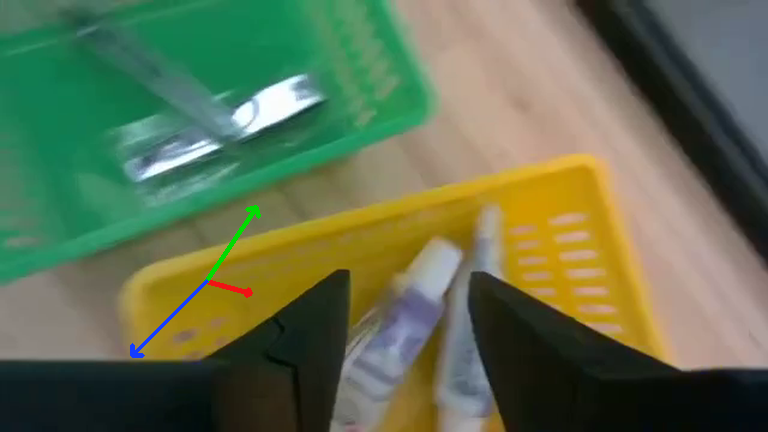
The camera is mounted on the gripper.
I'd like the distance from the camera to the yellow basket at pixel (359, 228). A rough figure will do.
roughly 0.12 m
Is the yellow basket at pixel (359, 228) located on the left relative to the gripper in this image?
yes
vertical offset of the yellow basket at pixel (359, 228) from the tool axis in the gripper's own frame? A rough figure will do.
0.01 m up
